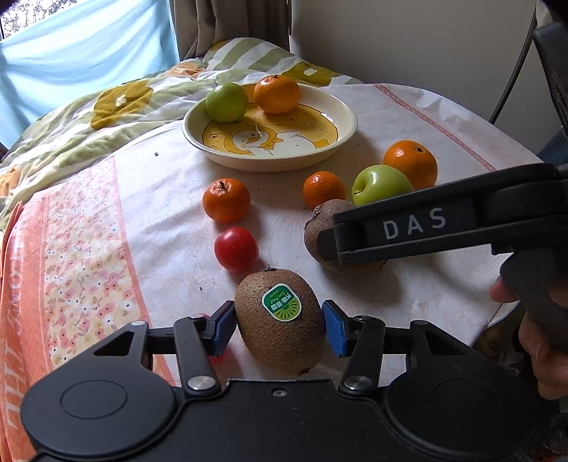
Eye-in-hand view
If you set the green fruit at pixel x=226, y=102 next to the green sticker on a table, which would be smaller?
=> the green sticker
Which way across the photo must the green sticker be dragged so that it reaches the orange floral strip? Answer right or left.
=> left
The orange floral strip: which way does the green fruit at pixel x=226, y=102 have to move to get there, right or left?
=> left
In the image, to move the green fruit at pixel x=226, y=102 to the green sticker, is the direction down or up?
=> down
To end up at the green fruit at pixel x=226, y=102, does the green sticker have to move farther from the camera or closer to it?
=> farther
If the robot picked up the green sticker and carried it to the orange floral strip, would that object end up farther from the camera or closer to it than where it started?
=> farther
